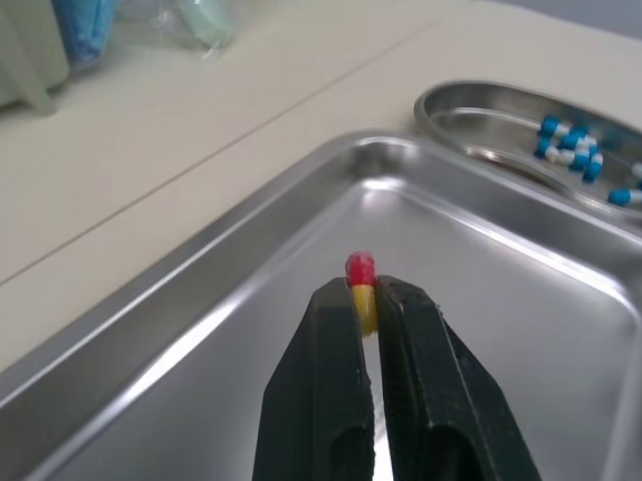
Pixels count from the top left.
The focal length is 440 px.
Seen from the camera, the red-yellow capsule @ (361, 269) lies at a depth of 105 mm.
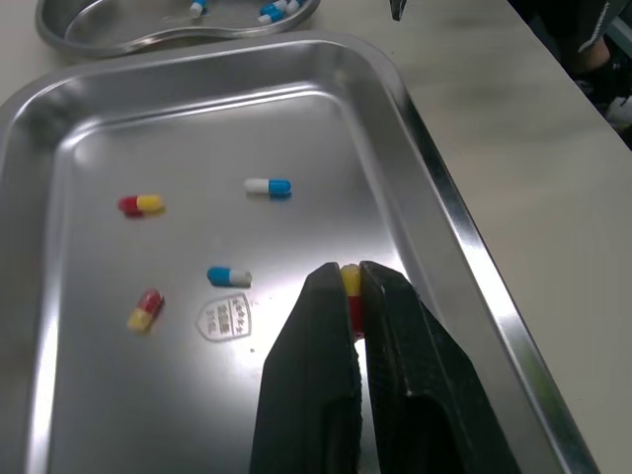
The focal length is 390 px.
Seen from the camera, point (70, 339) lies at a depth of 161 mm.
